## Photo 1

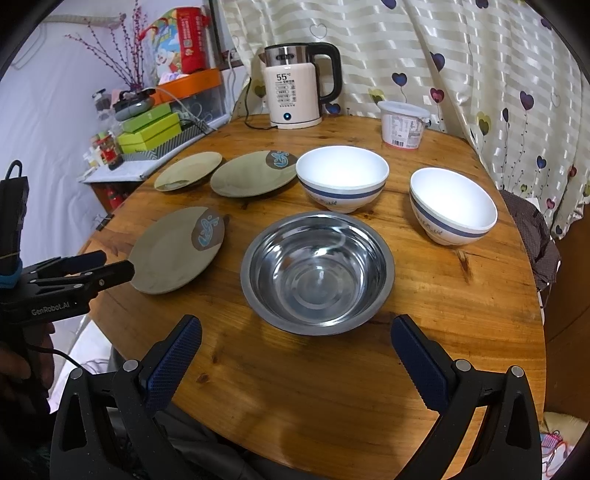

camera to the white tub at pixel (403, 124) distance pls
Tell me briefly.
Maybe 0.361 metres.
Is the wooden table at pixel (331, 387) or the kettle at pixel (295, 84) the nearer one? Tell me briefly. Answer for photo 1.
Should be the wooden table.
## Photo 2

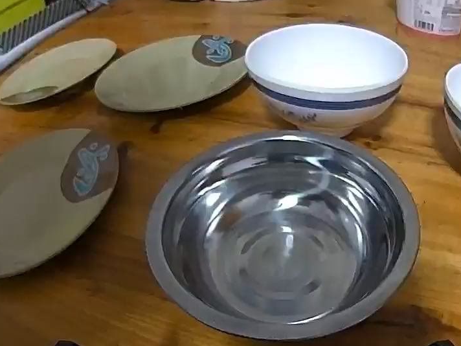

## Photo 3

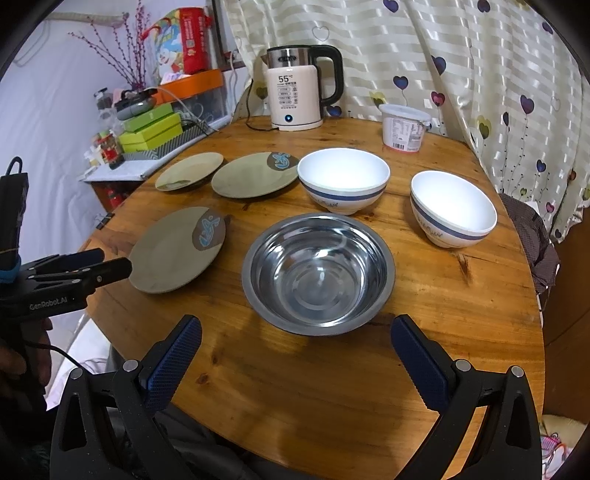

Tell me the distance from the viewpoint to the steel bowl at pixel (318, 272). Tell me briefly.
I'd estimate 0.222 metres.
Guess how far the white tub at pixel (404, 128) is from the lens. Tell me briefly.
The white tub at pixel (404, 128) sits about 0.368 metres away.
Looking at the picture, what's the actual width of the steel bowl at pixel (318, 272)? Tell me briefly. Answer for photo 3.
Around 0.128 metres, I'd say.
